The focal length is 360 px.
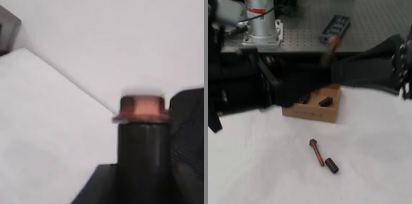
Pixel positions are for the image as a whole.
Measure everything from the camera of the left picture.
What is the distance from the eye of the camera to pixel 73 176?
1.965 ft

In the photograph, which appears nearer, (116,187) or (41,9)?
(116,187)

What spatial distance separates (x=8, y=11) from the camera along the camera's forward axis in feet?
2.88

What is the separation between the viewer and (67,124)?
70.8 cm

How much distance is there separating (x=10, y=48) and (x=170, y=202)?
32.82 inches

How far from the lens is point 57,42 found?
83.6cm

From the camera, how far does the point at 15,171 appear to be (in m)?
0.56

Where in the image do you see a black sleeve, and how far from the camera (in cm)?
(142, 167), 10.9 cm

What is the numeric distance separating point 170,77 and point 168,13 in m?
0.13

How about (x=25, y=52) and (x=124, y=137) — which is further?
(x=25, y=52)

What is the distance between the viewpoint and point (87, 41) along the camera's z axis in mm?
798

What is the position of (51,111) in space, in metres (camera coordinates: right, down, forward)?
(-0.098, 0.019, 0.720)

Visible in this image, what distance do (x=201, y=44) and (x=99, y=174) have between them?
2.016 feet

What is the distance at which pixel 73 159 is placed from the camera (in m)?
0.63

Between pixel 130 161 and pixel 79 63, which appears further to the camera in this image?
pixel 79 63

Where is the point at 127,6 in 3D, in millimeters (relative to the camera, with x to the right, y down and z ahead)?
(51, -195, 727)

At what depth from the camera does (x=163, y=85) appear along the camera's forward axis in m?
0.74

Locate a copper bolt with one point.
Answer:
(142, 108)
